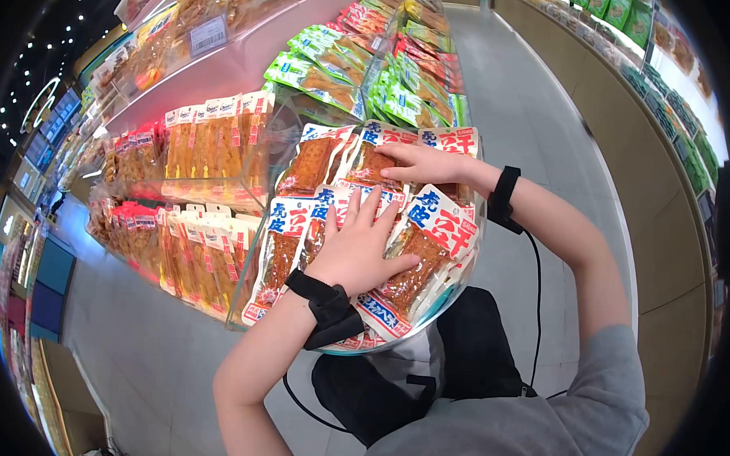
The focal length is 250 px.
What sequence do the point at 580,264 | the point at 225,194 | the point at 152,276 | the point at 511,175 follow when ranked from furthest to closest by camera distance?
the point at 152,276
the point at 225,194
the point at 511,175
the point at 580,264

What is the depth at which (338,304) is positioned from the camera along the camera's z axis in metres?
0.214

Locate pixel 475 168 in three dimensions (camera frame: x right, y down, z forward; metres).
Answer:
(0.133, -0.071, 0.272)

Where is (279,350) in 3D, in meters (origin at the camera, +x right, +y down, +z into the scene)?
(-0.080, 0.117, 0.205)

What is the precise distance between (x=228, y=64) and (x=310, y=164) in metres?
0.230

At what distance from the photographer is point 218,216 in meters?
0.362

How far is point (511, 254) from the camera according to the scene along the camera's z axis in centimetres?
69.7

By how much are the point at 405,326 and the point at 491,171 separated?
21.2 cm

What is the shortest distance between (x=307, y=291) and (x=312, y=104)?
1.153 feet

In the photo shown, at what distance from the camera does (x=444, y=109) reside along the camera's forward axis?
45.5 centimetres

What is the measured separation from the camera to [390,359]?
72.2cm

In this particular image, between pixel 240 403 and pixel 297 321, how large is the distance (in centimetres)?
13.1

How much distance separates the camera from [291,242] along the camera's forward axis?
1.044ft

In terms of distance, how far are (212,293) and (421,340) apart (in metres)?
0.663

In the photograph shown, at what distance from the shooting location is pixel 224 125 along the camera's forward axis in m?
0.306

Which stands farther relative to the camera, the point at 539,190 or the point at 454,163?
the point at 454,163

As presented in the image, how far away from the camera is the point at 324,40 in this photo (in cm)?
41.0

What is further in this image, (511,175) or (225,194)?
(225,194)

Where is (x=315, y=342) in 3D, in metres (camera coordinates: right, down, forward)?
(-0.051, 0.119, 0.234)

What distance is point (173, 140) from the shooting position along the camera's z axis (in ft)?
1.204

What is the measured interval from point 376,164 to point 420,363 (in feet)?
2.210

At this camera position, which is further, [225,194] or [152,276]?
[152,276]

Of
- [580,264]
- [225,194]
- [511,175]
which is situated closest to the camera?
[580,264]
